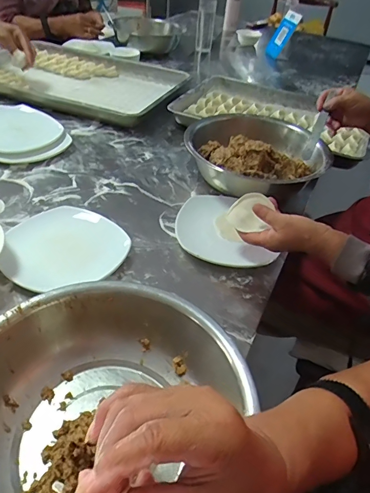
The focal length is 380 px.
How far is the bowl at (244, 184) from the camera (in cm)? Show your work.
Endpoints: (186, 148), (332, 157)
Real size ≈ 30.0 cm
Size in the image = √((332 − 186)² + (157 − 148)²) = 146 px
Depth = focal length × real size ÷ size in the image = 380 × 30.0 ÷ 146 = 78.1 cm
